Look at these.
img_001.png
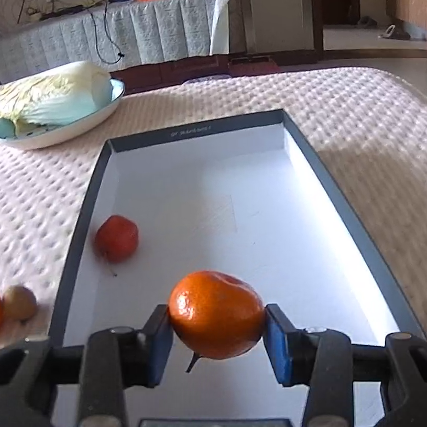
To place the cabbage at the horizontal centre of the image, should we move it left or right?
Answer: right
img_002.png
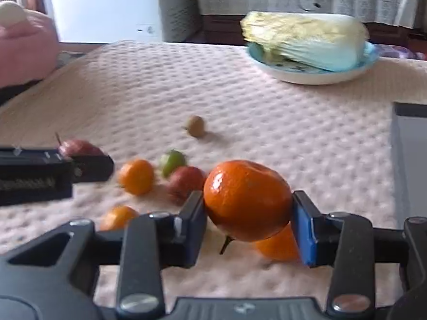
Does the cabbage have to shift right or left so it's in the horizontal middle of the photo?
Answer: left
